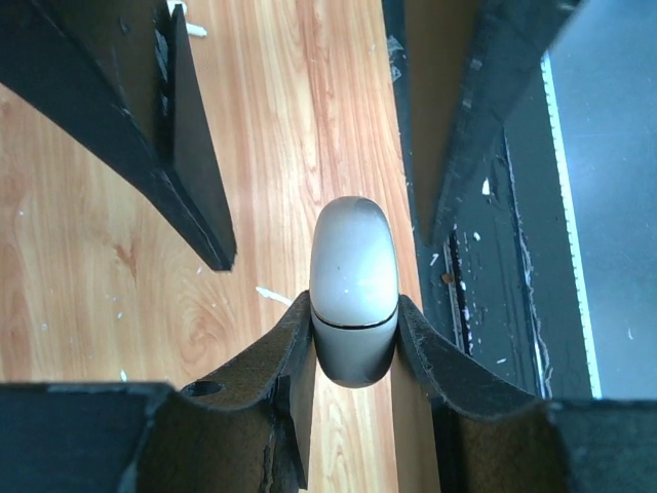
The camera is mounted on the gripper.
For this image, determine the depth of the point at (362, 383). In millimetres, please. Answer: 115 millimetres
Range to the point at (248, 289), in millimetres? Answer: 308 millimetres
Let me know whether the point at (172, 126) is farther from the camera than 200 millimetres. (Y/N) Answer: N
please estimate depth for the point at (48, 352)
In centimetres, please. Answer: 27.3 centimetres
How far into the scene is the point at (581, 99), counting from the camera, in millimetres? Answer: 411 millimetres
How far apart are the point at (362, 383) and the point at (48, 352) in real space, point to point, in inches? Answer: 9.3 inches
